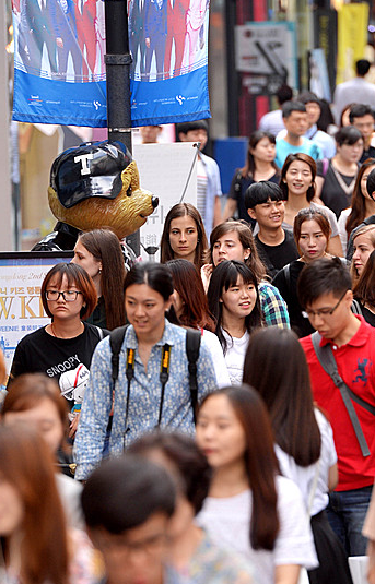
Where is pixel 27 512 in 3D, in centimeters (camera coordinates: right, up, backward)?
(-41, -57, -776)

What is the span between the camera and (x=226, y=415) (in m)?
9.13

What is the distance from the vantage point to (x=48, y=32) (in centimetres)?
1755

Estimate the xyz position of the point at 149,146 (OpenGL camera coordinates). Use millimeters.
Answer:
(-278, 1056, -21895)

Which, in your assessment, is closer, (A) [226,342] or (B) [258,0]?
(A) [226,342]

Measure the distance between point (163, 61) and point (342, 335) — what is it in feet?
17.5

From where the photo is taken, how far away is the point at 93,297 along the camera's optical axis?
14.3 metres

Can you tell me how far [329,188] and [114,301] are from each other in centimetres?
1053

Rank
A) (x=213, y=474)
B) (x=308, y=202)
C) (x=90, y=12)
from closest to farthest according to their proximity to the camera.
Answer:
(x=213, y=474) < (x=90, y=12) < (x=308, y=202)

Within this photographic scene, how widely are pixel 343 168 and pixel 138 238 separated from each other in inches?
322

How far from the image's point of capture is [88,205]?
16919 mm

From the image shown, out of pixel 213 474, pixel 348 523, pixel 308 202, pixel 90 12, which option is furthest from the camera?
pixel 308 202

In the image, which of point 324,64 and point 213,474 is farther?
point 324,64

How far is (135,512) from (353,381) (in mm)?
5792

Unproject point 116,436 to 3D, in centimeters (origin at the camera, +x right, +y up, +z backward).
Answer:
(-29, -59, -1226)

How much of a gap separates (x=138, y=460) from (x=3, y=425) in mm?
1137

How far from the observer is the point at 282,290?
56.0ft

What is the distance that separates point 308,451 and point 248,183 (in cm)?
1620

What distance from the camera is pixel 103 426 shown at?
12308mm

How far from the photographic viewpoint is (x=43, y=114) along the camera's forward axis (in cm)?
1762

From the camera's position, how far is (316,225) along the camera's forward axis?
17690mm

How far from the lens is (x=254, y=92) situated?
44.8 m
